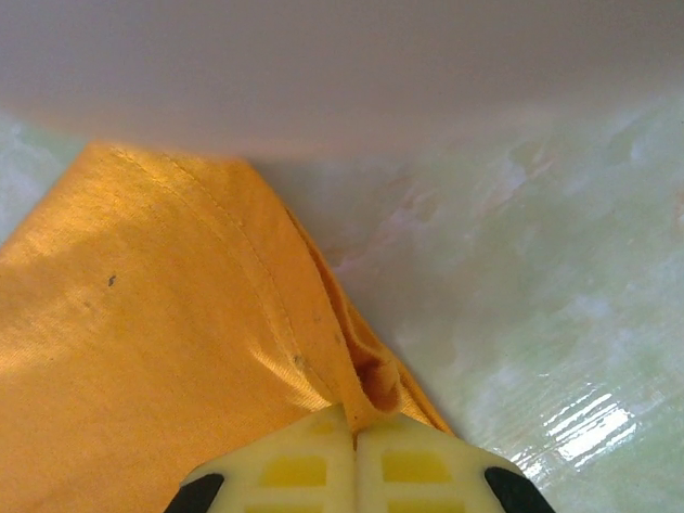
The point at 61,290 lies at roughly 5 inches from the camera.
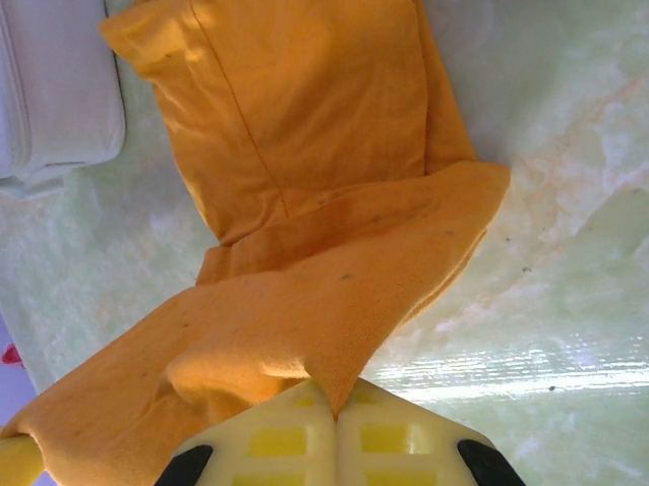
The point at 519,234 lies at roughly 8 inches from the camera.
